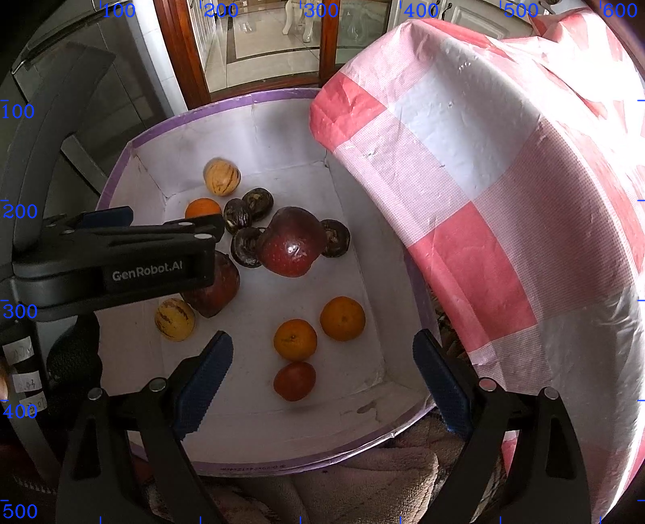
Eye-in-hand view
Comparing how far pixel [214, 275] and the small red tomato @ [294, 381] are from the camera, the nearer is pixel [214, 275].
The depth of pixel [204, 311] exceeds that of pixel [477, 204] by 136 millimetres.
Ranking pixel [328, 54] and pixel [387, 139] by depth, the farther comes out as pixel [328, 54].
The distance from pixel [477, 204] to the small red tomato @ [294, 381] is 198 millimetres.
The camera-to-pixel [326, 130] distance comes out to 109 millimetres.
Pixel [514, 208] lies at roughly 69 millimetres from the camera.
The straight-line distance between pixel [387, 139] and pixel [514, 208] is 61 millimetres.
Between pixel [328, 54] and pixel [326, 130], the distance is 1430 millimetres.
